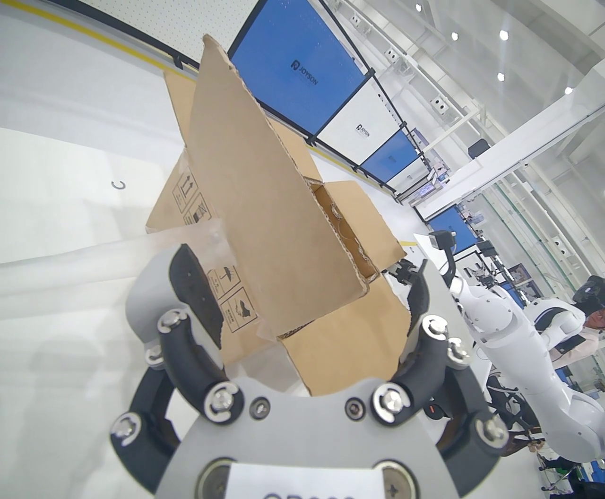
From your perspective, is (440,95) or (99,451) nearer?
(99,451)

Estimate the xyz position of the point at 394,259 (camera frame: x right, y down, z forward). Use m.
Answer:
(0.175, 0.020, 0.457)

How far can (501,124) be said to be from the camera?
4870mm

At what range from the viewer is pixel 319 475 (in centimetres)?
4.6

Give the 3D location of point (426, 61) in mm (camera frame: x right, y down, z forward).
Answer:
(2960, -4777, 5402)

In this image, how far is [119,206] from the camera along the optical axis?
0.320 meters

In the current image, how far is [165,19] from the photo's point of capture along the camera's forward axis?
149.1cm

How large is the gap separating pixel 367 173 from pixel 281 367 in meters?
4.422

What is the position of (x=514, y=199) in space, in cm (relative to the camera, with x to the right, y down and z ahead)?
(559.6, -135.8, 583.9)

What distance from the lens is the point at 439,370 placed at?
0.069 meters

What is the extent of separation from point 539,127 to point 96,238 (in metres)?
6.284

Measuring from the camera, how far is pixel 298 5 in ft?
5.622

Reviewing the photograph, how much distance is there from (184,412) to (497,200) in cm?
810.8

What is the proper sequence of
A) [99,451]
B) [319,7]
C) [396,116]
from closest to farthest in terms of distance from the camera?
[99,451] < [319,7] < [396,116]

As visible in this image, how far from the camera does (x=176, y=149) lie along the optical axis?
1330 mm

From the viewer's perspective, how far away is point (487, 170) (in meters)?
4.601

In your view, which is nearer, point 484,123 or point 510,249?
point 484,123

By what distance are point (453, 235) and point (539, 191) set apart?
7.412 m

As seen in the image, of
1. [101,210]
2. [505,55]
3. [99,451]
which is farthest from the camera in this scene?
[505,55]

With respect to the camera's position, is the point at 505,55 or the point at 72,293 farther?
the point at 505,55

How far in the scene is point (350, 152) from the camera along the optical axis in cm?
362.8

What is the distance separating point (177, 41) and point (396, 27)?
6.170 meters

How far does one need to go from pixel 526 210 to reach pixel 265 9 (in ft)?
24.391
